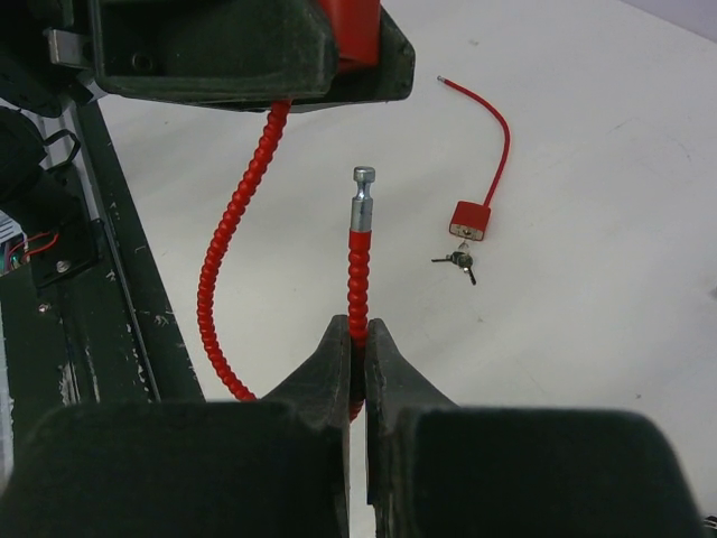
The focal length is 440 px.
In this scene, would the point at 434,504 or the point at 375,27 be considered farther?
the point at 375,27

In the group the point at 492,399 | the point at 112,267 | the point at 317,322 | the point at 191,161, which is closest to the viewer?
the point at 492,399

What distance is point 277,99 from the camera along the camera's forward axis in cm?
10.7

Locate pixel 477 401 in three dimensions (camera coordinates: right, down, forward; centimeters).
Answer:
(9.0, 10.0, 34.2)

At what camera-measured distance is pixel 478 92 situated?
0.539m

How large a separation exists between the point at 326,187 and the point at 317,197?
16 mm

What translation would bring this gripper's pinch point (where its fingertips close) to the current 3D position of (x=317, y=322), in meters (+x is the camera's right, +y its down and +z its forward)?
(-0.040, 0.025, 0.252)

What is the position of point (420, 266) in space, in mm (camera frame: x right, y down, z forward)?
(55, -7, 416)

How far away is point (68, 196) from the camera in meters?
0.510

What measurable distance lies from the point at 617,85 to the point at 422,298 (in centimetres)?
36.3

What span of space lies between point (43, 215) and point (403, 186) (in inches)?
15.93

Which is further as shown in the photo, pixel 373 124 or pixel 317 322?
pixel 373 124

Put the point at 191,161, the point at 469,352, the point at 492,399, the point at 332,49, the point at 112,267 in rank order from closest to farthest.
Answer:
1. the point at 332,49
2. the point at 492,399
3. the point at 469,352
4. the point at 112,267
5. the point at 191,161

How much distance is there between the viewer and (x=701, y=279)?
367 mm

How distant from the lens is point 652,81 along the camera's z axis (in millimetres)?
505

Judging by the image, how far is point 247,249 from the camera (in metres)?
0.459

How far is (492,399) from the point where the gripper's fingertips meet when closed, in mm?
231

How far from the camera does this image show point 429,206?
1.487 feet

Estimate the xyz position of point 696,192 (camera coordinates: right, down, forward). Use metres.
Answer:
(0.319, -0.078, 0.415)

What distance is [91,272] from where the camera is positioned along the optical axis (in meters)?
0.470

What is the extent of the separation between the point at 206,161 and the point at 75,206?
0.526 ft

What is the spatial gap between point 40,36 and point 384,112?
38.8 cm

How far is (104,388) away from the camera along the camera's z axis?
39.3cm

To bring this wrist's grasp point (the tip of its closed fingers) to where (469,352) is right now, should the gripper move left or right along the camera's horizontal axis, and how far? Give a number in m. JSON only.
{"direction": "right", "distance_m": 0.090}

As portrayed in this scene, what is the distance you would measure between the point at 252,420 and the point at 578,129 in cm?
53.9

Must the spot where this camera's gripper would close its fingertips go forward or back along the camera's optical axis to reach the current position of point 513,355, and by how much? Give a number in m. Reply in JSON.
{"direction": "forward", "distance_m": 0.207}

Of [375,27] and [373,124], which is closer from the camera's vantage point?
[375,27]
